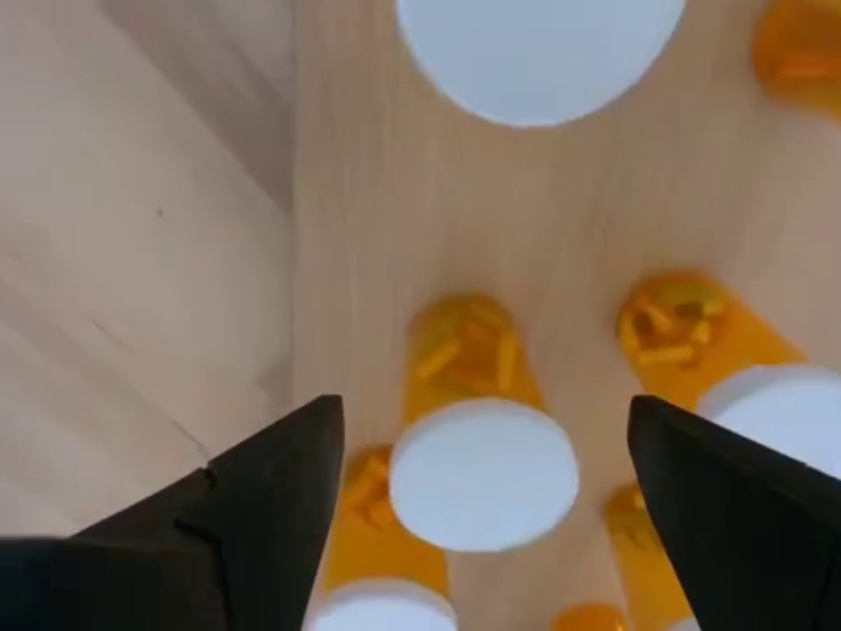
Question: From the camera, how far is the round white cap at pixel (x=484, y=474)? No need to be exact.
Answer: That's 132 mm.

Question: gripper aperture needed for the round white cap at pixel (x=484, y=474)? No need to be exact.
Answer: The round white cap at pixel (x=484, y=474): about 44 mm.

